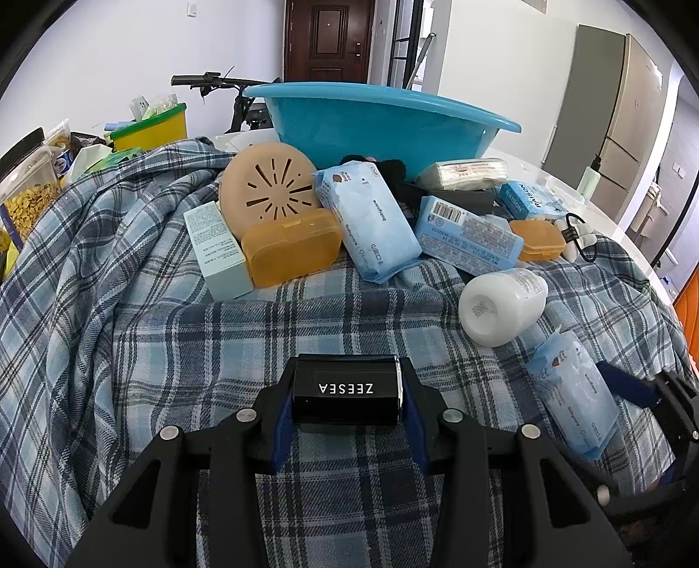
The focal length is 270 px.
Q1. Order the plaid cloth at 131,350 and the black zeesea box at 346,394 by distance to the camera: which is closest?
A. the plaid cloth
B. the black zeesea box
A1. B. the black zeesea box

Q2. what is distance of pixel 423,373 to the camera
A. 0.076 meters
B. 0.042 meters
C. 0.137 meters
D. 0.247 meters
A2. C. 0.137 meters

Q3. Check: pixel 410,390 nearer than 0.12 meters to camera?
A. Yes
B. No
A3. A. Yes

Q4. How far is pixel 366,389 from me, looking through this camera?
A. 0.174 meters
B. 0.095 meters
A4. B. 0.095 meters

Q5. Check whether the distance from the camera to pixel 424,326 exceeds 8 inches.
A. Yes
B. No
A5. B. No

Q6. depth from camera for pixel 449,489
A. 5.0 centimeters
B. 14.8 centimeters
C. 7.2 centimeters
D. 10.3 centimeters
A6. A. 5.0 centimeters

